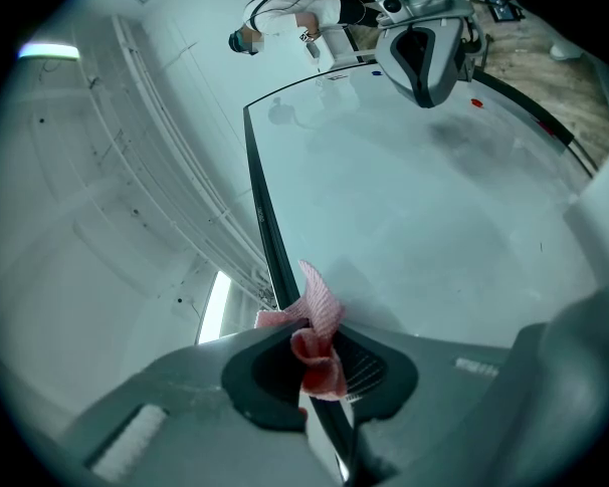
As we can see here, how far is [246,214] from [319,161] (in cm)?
264.4

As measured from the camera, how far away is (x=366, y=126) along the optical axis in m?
0.173

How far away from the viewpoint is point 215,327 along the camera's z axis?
3.654 feet

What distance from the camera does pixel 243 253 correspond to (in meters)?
2.592

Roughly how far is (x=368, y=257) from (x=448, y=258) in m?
0.077

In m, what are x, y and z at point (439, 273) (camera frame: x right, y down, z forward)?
(0.117, 0.027, 0.103)

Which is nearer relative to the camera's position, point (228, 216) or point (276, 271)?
point (276, 271)

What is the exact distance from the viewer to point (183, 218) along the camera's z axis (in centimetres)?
171.2

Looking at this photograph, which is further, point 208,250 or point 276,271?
point 208,250

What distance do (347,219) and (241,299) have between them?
2.923 meters

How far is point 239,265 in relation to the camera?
253.2cm

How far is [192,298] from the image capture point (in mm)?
1409

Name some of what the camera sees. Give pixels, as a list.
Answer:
- cloth (316, 322)

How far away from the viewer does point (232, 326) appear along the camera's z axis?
2.055 metres

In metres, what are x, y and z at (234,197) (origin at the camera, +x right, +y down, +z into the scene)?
(-1.165, -0.765, 2.346)

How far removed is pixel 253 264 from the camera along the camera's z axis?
2768 millimetres

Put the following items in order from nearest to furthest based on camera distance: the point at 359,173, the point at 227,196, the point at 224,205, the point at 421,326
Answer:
the point at 421,326
the point at 359,173
the point at 224,205
the point at 227,196

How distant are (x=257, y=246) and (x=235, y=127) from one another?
1953 mm
